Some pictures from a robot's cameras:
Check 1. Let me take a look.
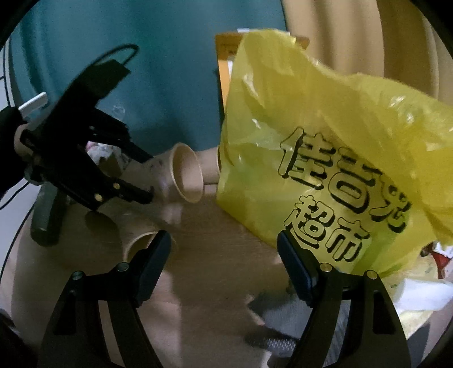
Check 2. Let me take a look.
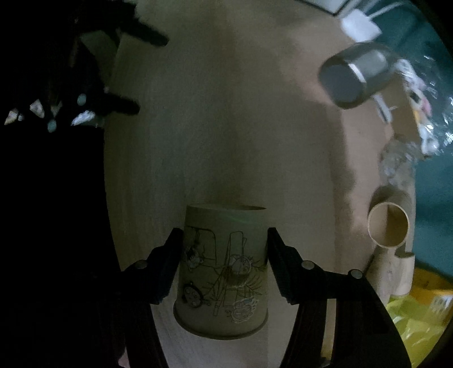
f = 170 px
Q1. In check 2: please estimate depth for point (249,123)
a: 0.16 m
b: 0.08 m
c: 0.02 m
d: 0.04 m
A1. a

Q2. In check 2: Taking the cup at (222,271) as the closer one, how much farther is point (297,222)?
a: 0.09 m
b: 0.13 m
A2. a

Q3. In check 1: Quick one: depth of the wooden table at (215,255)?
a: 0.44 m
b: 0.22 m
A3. b

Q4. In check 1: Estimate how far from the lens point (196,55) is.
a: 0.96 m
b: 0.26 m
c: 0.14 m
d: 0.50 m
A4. b

